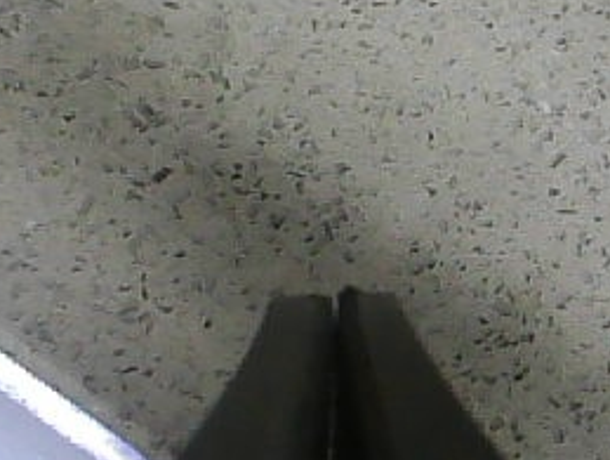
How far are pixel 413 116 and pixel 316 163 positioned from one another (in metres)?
0.024

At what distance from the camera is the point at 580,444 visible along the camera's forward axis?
0.217 metres

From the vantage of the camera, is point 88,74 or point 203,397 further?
point 88,74

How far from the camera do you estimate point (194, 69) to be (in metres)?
0.235

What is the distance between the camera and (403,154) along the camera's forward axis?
0.771 feet

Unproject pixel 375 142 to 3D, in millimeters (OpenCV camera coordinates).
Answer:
(14, -18, 235)

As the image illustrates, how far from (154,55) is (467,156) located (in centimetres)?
6.7

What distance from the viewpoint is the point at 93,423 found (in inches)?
8.23

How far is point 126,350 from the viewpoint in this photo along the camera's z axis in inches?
8.37

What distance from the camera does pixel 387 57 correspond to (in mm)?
243

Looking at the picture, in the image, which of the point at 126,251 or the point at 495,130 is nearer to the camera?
the point at 126,251

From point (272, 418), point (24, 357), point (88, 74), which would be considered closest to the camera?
point (272, 418)

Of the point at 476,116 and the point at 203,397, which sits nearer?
the point at 203,397

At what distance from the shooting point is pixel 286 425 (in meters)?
0.089

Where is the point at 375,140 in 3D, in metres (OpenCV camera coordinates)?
(0.014, -0.018, 0.235)

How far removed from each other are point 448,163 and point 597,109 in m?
0.037

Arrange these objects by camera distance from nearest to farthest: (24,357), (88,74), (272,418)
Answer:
(272,418)
(24,357)
(88,74)

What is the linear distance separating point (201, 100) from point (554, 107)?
75 mm

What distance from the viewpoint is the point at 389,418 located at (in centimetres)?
8.9

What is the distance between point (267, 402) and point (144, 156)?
5.52 inches

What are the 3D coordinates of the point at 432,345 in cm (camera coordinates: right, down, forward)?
(2.4, 2.1, 22.1)

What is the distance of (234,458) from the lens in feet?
0.276

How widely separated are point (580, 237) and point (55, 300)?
103 millimetres
